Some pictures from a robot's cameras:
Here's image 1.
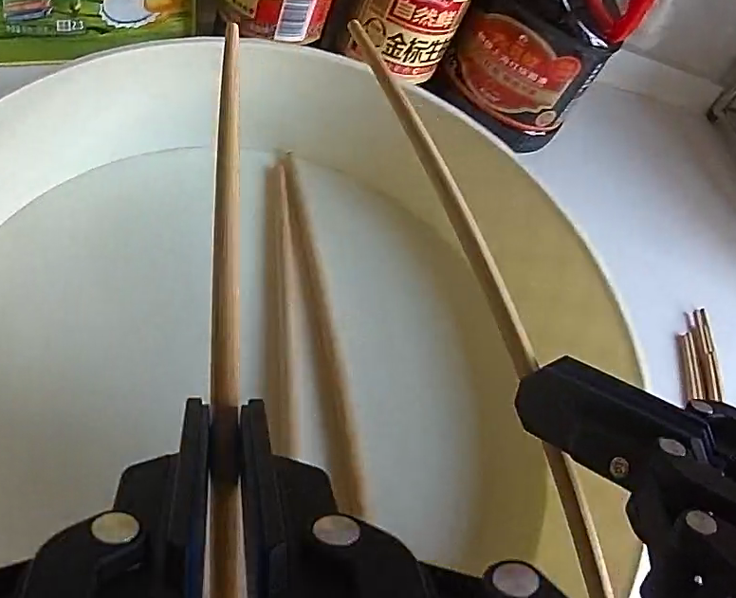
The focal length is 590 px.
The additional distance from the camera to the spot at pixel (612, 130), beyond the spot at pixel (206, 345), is 22 cm.
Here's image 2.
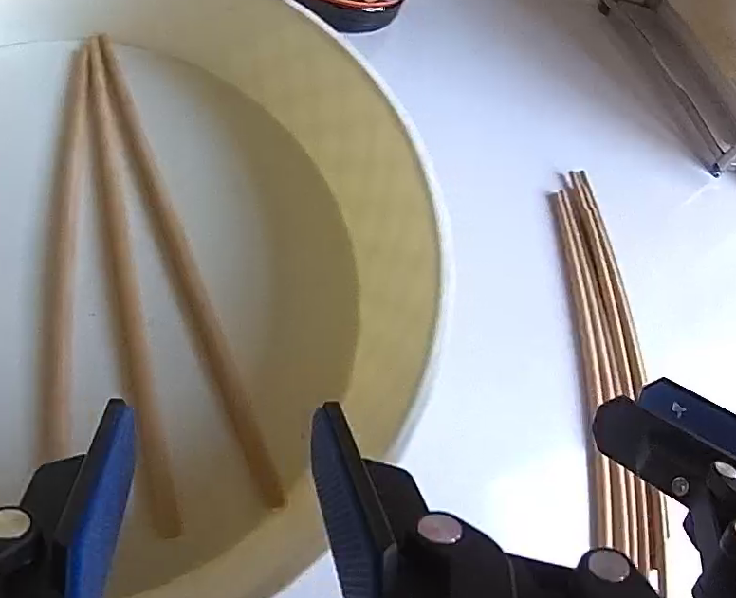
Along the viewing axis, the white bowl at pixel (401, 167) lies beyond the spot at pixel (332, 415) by 10 cm.
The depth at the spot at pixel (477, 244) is 31 cm.
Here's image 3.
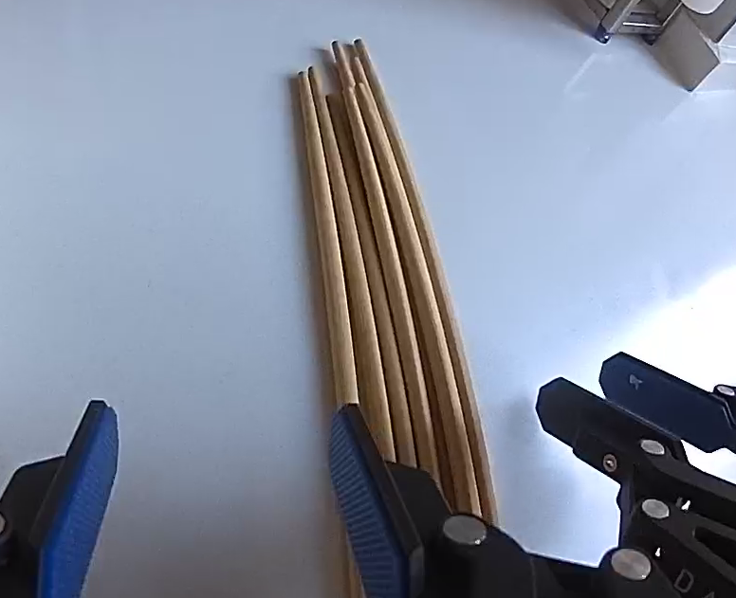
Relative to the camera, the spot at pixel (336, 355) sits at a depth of 19 cm.
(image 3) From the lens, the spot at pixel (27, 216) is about 17 cm away.
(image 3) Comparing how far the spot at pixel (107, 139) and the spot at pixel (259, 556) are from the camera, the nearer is the spot at pixel (259, 556).
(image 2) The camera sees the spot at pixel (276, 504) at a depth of 19 cm.
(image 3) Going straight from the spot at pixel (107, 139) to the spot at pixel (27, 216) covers 4 cm.
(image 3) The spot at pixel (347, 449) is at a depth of 11 cm.
